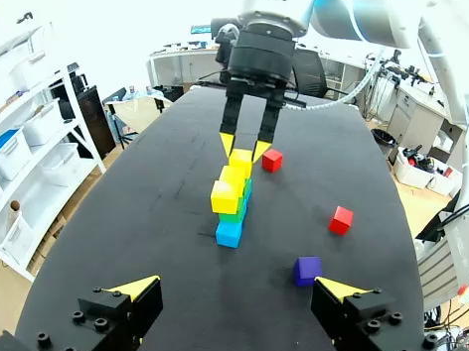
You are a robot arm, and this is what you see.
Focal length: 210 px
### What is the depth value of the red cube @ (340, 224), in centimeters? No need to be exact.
Roughly 30 centimeters

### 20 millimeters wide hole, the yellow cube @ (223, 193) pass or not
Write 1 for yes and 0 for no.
0

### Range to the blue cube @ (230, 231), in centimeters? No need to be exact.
Roughly 29 centimeters

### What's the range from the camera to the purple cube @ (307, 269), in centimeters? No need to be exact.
Roughly 25 centimeters

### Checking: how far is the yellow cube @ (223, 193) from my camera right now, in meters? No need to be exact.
Roughly 0.25 meters

